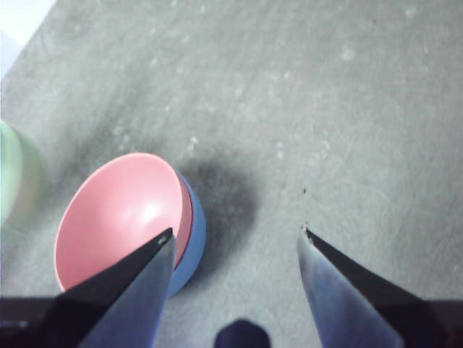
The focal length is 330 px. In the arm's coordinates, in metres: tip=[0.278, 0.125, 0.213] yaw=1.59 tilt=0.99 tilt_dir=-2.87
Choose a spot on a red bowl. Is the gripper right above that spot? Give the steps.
Red bowl: pixel (116, 213)
Spot straight below the gripper: (314, 317)
Error right in the image ≈ -0.196 m
Error up in the image ≈ 0.109 m
Image right, in the arm's axes = (cos(yaw), sin(yaw)) = (cos(1.59), sin(1.59)) = (-0.019, 1.000)
Image up, in the arm's axes = (-sin(yaw), cos(yaw)) = (-1.000, -0.019)
Move = error right × image right + error up × image up = -0.196 × (-0.019, 1.000) + 0.109 × (-1.000, -0.019) = (-0.105, -0.198) m
Goal = tip + move = (0.278, 0.125) + (-0.105, -0.198) = (0.173, -0.073) m
Length of the move = √((-0.105)² + (-0.198)²) = 0.224 m
Lined up (within 0.02 m)? 0.224 ≥ 0.02, so no
